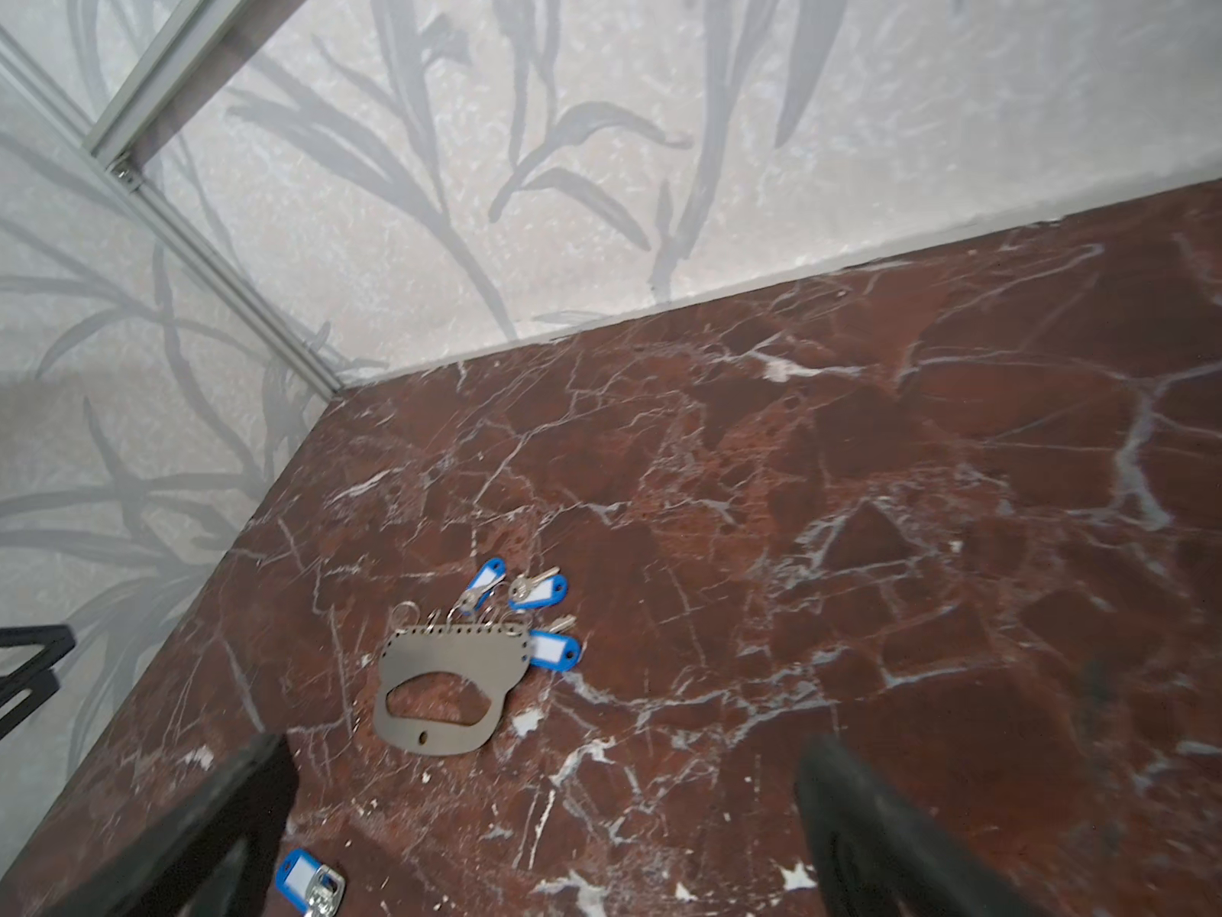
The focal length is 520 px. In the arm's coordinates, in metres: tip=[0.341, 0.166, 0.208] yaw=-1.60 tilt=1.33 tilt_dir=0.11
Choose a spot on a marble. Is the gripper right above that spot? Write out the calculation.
Marble: at (903, 501)
Spot straight below the gripper: below the image
Error right in the image ≈ 0.125 m
Error up in the image ≈ 0.159 m
Image right, in the arm's axes = (cos(yaw), sin(yaw)) = (cos(-1.60), sin(-1.60)) = (-0.029, -1.000)
Image up, in the arm's axes = (-sin(yaw), cos(yaw)) = (1.000, -0.029)
Move = error right × image right + error up × image up = 0.125 × (-0.029, -1.000) + 0.159 × (1.000, -0.029) = (0.155, -0.130) m
Target = tip + move = (0.341, 0.166) + (0.155, -0.130) = (0.496, 0.036) m
Length of the move = √(0.155² + (-0.130)²) = 0.202 m
Lined up (within 0.02 m)? 0.202 ≥ 0.02, so no
